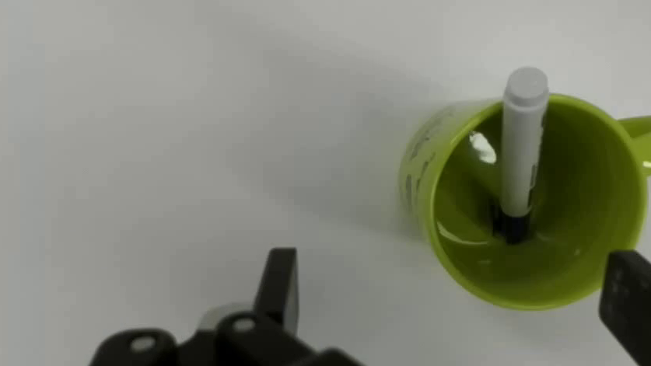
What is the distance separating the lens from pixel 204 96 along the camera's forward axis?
1.002 ft

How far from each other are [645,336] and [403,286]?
18.6 cm

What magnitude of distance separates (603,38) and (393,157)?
12.7cm

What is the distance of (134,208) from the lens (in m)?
0.313

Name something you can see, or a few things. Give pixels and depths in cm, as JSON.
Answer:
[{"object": "marker", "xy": [521, 152], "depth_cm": 21.1}, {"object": "mug", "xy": [593, 183], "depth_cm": 24.7}]

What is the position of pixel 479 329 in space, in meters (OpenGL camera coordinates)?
(0.088, -0.084, -0.320)

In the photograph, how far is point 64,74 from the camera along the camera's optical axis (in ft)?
1.000

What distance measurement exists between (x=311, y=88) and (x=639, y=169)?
0.163 m

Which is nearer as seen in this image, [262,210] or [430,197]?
[430,197]

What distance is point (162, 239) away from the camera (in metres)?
0.315

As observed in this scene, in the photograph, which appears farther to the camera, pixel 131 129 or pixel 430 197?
pixel 131 129

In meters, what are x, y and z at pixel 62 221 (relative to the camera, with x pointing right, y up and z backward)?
(-0.142, -0.021, -0.314)

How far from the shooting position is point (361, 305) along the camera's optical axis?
318mm

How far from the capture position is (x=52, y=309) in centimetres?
32.0

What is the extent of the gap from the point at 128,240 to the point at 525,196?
20.8 centimetres

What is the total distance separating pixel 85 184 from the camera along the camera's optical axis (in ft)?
1.023

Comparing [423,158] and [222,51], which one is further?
[222,51]

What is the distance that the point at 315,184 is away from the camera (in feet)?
1.019
